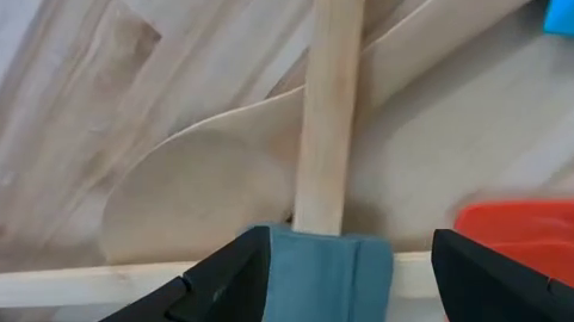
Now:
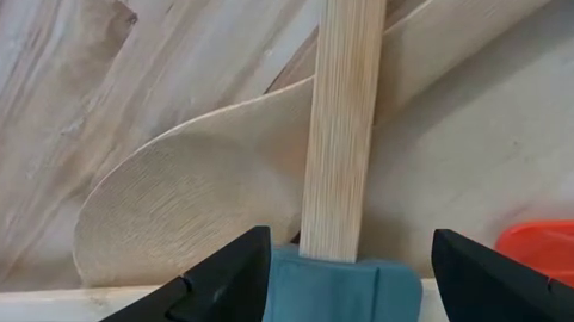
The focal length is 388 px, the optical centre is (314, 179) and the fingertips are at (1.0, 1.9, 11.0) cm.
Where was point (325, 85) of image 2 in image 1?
[314, 92]
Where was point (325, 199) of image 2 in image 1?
[314, 185]
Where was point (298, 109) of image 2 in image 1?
[294, 110]
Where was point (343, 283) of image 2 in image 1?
[328, 252]
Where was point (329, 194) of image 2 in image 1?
[318, 181]
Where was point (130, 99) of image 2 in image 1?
[153, 102]
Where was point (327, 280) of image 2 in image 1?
[316, 250]
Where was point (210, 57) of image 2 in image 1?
[221, 69]
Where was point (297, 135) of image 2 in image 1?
[292, 132]
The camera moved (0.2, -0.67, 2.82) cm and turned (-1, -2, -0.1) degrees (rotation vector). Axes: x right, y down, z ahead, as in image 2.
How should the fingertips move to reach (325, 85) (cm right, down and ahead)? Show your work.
Match in image 1: (314, 92)
Lens distortion: small
Without the rotation = (314, 92) rotated by (1, 2, 0.1) degrees = (328, 85)
Disparity in x = 328 - 325 = 3 px, too small to triangulate
Depth ~ 10.4 cm
Right of the camera = (x - centre x) * depth / focal length = (325 - 314) * 10.4 / 388 = 0.3 cm
Down from the camera = (y - centre y) * depth / focal length = (85 - 179) * 10.4 / 388 = -2.5 cm
From the fingertips = (right, down, depth) - fingertips = (0.3, -2.5, 10.4) - (1.0, 1.9, 11.0) = (-0.7, -4.4, -0.6) cm
If I closed now, would that point be between the fingertips? no
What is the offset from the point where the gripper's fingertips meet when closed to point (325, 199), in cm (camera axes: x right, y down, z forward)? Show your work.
Match in image 1: (314, 185)
Lens distortion: small
Without the rotation = (314, 185) rotated by (1, 2, 0.1) degrees = (328, 178)
Disparity in y = 178 - 199 = -21 px
Pixels from centre = 178 - 179 = -1 px
Depth = (focal length * move down - pixels from centre * move ahead) / disparity = (388 * (-0.67) - (-1) * 2.82) / (-21) = (-259.96 - (-2.82)) / (-21) = -257.14 / (-21) = 12.2 cm
Right of the camera = (x - centre x) * depth / focal length = (325 - 314) * 12.2 / 388 = 0.3 cm
Down from the camera = (y - centre y) * depth / focal length = (199 - 179) * 12.2 / 388 = 0.6 cm
From the fingertips = (right, down, depth) - fingertips = (0.3, 0.6, 12.2) - (1.0, 1.9, 11.0) = (-0.7, -1.3, 1.2) cm
If I closed now, would that point be between the fingertips? no
